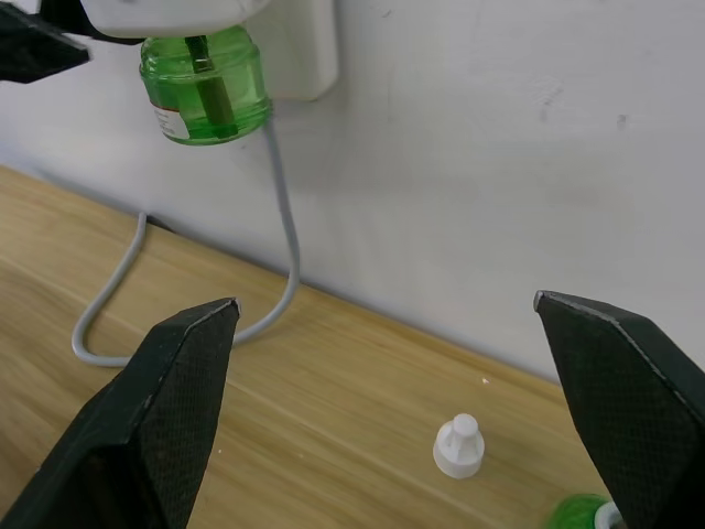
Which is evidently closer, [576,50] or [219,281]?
[576,50]

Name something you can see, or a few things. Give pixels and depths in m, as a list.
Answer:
- white cap [458,446]: 0.223 m

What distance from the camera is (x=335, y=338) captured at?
30.3 centimetres

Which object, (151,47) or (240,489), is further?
(240,489)

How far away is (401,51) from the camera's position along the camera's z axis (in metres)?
0.203

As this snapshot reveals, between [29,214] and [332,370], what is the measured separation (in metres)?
0.379

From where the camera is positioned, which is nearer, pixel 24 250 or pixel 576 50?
pixel 576 50

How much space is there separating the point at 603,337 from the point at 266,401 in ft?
0.750

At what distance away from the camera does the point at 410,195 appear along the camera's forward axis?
255mm

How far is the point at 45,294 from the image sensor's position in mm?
353

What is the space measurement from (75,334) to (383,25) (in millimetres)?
296

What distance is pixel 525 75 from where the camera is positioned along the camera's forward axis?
18.3 cm

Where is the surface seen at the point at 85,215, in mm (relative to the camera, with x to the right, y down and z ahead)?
(-273, -47, 434)

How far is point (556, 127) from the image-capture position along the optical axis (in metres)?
0.189

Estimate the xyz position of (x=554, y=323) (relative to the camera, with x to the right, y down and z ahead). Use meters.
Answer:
(0.045, 0.014, 0.094)

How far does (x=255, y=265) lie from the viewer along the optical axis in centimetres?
39.4

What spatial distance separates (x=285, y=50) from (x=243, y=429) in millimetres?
212

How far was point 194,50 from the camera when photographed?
15.7 cm
